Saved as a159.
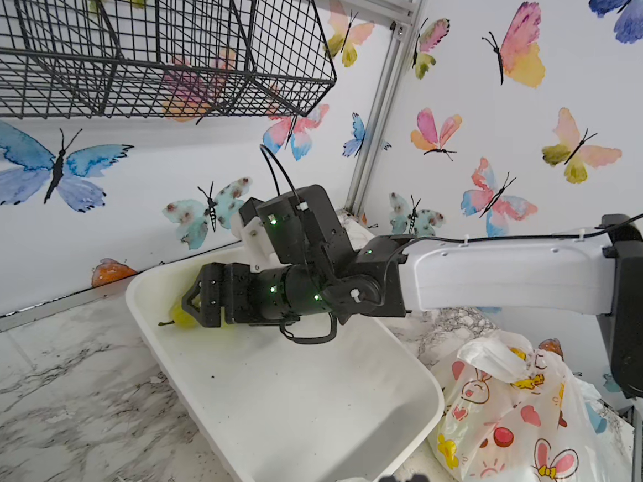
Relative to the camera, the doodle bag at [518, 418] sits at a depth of 39.4cm.
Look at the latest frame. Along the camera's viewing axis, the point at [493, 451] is 39.2cm out.
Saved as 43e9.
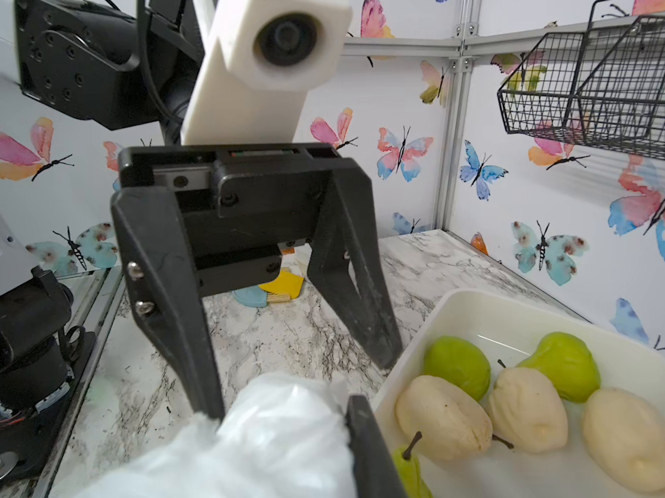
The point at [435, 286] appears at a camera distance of 62.0cm.
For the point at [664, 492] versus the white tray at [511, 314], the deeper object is the white tray at [511, 314].
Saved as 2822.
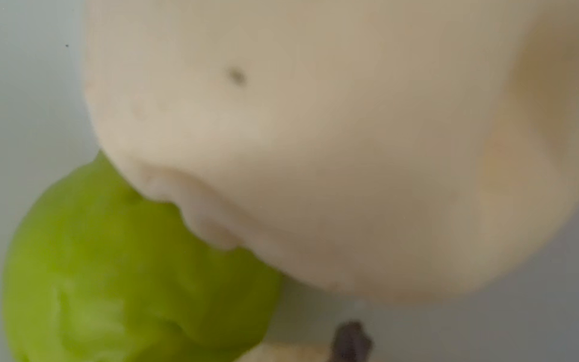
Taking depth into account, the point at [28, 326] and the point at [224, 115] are 7.5cm apart.
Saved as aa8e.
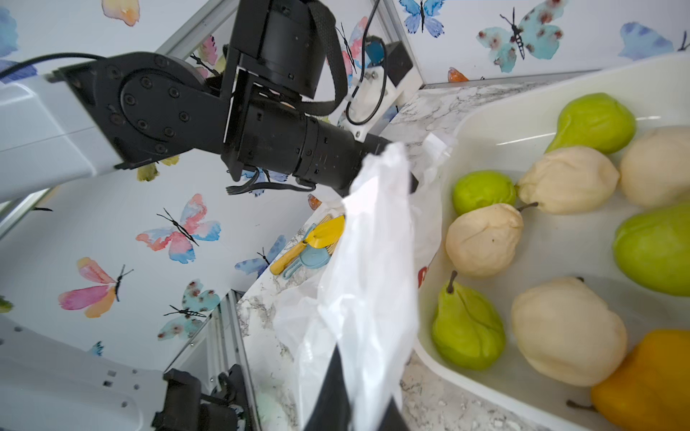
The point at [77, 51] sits 38.4cm from the camera.
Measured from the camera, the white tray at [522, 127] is 35.9cm away.
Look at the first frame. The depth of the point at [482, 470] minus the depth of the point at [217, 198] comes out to -26.5cm.
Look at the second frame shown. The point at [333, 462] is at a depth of 7.5cm.
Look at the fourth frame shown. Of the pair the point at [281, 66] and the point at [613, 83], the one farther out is the point at [613, 83].
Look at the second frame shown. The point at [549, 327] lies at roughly 44.1cm from the camera.
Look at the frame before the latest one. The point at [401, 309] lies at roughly 10.3cm from the camera.
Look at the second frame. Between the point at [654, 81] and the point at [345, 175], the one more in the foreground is the point at [345, 175].
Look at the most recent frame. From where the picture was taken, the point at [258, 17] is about 14.6cm away.
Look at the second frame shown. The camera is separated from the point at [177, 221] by 10.6cm.
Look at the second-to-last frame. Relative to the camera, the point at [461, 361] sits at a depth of 9.3cm.
